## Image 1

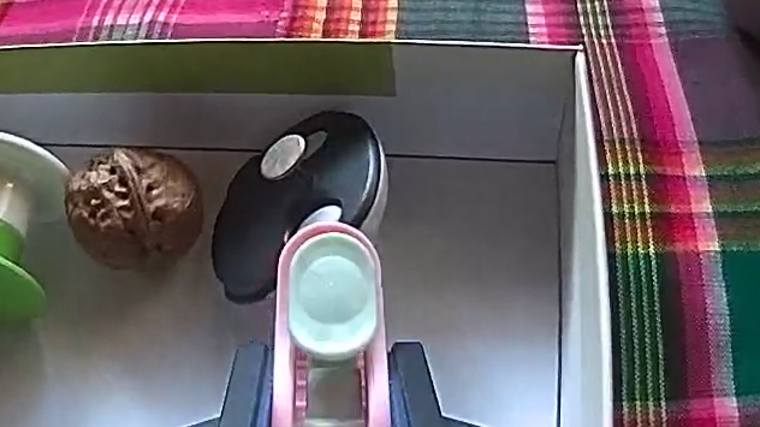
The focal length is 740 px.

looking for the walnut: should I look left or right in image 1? left
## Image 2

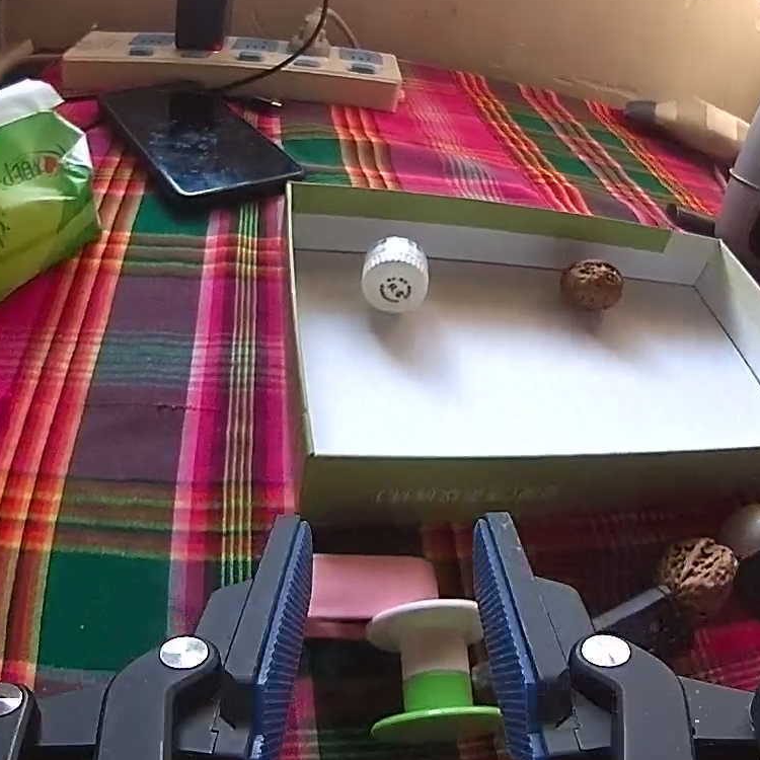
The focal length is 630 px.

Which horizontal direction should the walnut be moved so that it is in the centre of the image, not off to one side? left
